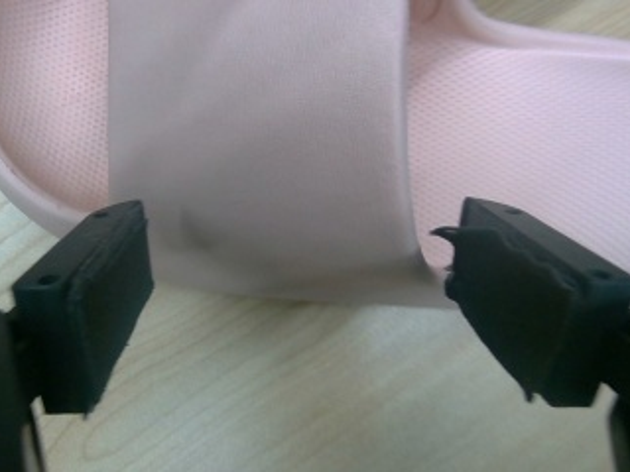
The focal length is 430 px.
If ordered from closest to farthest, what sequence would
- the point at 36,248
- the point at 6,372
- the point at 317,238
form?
1. the point at 6,372
2. the point at 317,238
3. the point at 36,248

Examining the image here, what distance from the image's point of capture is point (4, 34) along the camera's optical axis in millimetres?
126

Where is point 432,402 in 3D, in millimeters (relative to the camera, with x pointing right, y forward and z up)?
(41, 156, -59)

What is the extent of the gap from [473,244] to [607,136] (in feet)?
0.304

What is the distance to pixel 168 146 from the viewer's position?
0.118 meters

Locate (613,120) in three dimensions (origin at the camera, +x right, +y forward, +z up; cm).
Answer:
(10.1, 15.6, 3.9)

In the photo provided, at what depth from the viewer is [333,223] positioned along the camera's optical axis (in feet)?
0.368

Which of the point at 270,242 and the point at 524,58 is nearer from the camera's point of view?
the point at 270,242

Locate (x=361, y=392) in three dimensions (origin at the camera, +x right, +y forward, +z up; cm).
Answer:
(1.6, 15.4, -5.6)

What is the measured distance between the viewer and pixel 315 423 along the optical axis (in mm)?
152

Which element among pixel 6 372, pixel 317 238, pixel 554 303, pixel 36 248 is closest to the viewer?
pixel 6 372

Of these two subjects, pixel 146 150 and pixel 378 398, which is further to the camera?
pixel 378 398

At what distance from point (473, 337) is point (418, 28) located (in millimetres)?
112

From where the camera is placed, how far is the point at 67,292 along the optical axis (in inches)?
2.60

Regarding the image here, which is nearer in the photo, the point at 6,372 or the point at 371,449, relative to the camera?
the point at 6,372

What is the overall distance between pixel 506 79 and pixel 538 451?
0.132 m

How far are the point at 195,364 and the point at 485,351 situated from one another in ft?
0.341

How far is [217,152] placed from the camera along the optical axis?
0.371ft

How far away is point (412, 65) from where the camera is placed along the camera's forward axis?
0.509ft

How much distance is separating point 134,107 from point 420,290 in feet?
0.330

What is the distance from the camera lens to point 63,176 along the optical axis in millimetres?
136

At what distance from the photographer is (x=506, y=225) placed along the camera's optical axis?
92mm

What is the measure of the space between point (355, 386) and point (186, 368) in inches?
2.40
